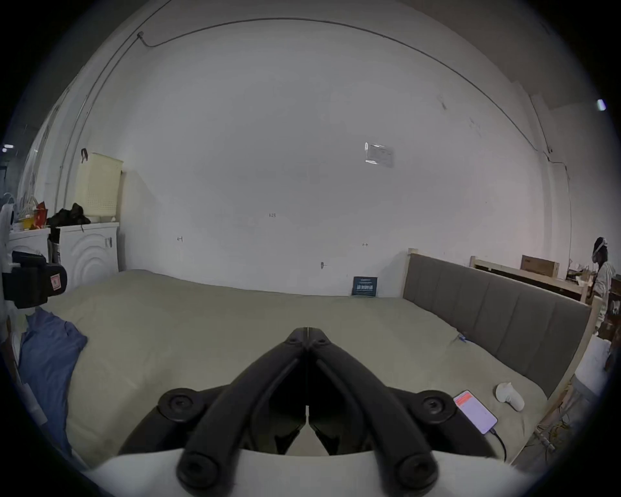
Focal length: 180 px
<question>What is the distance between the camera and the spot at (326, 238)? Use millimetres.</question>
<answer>1137mm</answer>
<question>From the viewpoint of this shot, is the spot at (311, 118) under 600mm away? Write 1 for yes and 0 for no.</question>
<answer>0</answer>
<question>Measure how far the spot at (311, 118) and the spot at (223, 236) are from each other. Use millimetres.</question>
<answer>974mm</answer>
